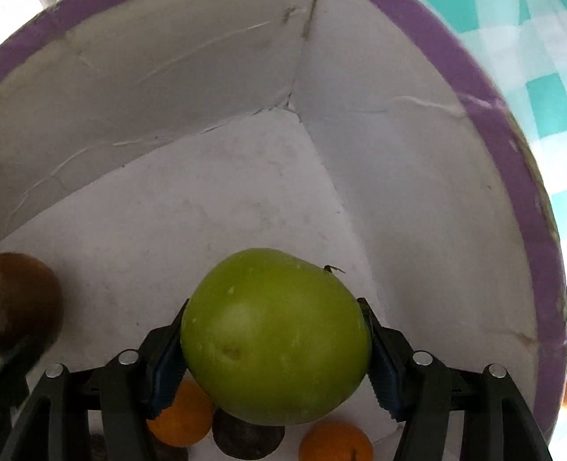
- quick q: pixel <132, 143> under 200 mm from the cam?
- yes
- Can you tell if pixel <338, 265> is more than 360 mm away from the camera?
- no
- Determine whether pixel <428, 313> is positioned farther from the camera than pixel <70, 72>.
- yes
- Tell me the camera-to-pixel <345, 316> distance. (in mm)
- 75 mm
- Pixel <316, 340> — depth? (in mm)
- 68 mm
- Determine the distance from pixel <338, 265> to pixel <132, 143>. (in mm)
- 140 mm
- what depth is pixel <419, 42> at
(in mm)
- 64 mm
